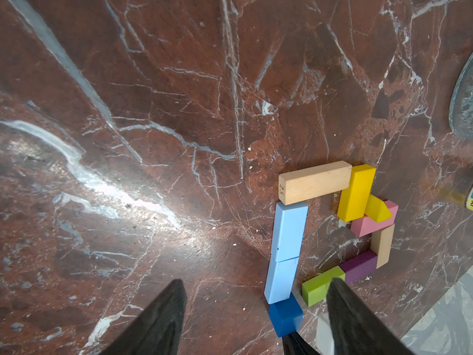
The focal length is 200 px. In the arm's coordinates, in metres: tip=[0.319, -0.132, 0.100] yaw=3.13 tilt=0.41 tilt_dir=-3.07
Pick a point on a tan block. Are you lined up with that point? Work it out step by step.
Tan block: at (315, 183)
Where the gripper would land: (214, 196)
Error right in the picture ~ 0.092 m
Error up in the picture ~ 0.000 m
Picture right, in the arm's axes = (cos(yaw), sin(yaw)) = (cos(3.13), sin(3.13)) = (-1.000, 0.012)
Picture up, in the arm's axes = (-sin(yaw), cos(yaw)) = (-0.012, -1.000)
Move = error right * picture right + error up * picture up = 0.092 * (-1.000, 0.012) + 0.000 * (-0.012, -1.000) = (-0.092, 0.001) m
Goal = tip + move = (0.319, -0.132) + (-0.092, 0.001) = (0.227, -0.131) m
Length of the move = sqrt((-0.092)**2 + 0.001**2) = 0.092 m
Lined up (within 0.02 m)? 0.092 >= 0.02, so no
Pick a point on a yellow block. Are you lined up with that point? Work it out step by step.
Yellow block: at (356, 192)
Where the gripper would land: (214, 196)
Error right in the picture ~ 0.150 m
Error up in the picture ~ -0.020 m (measured parallel to the ground, though from here the point appears above the landing spot)
Picture right, in the arm's axes = (cos(yaw), sin(yaw)) = (cos(3.13), sin(3.13)) = (-1.000, 0.012)
Picture up, in the arm's axes = (-sin(yaw), cos(yaw)) = (-0.012, -1.000)
Move = error right * picture right + error up * picture up = 0.150 * (-1.000, 0.012) + (-0.020) * (-0.012, -1.000) = (-0.150, 0.022) m
Goal = tip + move = (0.319, -0.132) + (-0.150, 0.022) = (0.169, -0.110) m
Length of the move = sqrt((-0.150)**2 + 0.022**2) = 0.152 m
Lined up (within 0.02 m)? 0.152 >= 0.02, so no
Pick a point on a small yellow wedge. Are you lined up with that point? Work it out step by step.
Small yellow wedge: at (376, 209)
Where the gripper would land: (214, 196)
Error right in the picture ~ 0.174 m
Error up in the picture ~ -0.041 m
Picture right, in the arm's axes = (cos(yaw), sin(yaw)) = (cos(3.13), sin(3.13)) = (-1.000, 0.012)
Picture up, in the arm's axes = (-sin(yaw), cos(yaw)) = (-0.012, -1.000)
Move = error right * picture right + error up * picture up = 0.174 * (-1.000, 0.012) + (-0.041) * (-0.012, -1.000) = (-0.174, 0.043) m
Goal = tip + move = (0.319, -0.132) + (-0.174, 0.043) = (0.145, -0.089) m
Length of the move = sqrt((-0.174)**2 + 0.043**2) = 0.179 m
Lined up (within 0.02 m)? 0.179 >= 0.02, so no
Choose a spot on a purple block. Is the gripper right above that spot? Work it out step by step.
Purple block: at (358, 265)
Where the gripper would land: (214, 196)
Error right in the picture ~ 0.189 m
Error up in the picture ~ -0.142 m
Picture right, in the arm's axes = (cos(yaw), sin(yaw)) = (cos(3.13), sin(3.13)) = (-1.000, 0.012)
Picture up, in the arm's axes = (-sin(yaw), cos(yaw)) = (-0.012, -1.000)
Move = error right * picture right + error up * picture up = 0.189 * (-1.000, 0.012) + (-0.142) * (-0.012, -1.000) = (-0.187, 0.144) m
Goal = tip + move = (0.319, -0.132) + (-0.187, 0.144) = (0.132, 0.012) m
Length of the move = sqrt((-0.187)**2 + 0.144**2) = 0.236 m
Lined up (within 0.02 m)? 0.236 >= 0.02, so no
